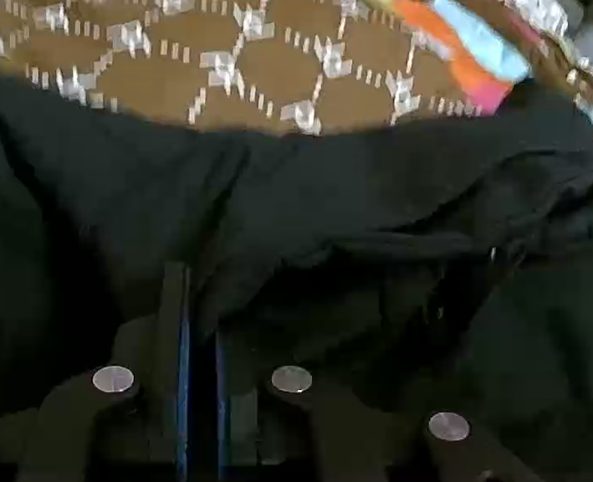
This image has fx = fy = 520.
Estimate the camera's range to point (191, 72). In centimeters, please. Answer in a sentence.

From where the picture was taken, point (191, 72) is about 33.6cm away.

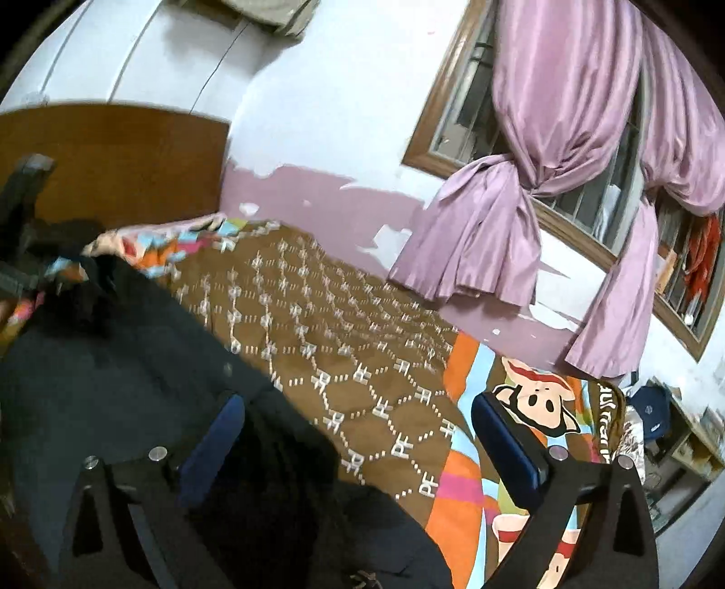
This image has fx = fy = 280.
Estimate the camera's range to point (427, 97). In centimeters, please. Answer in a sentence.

From where the picture was taken, point (427, 97) is about 76.7cm away.

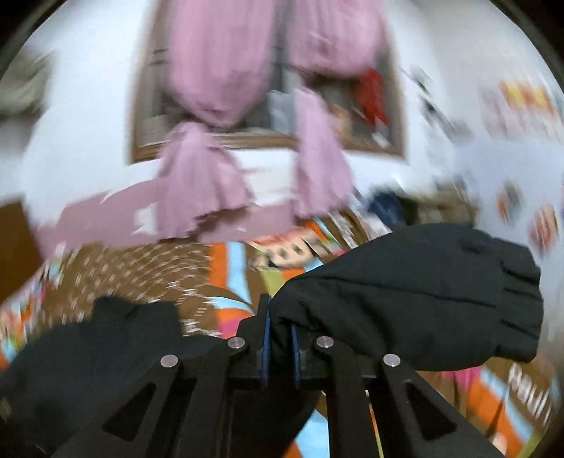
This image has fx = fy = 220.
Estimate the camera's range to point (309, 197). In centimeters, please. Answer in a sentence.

From where the picture was taken, point (309, 197) is about 112.4cm away.

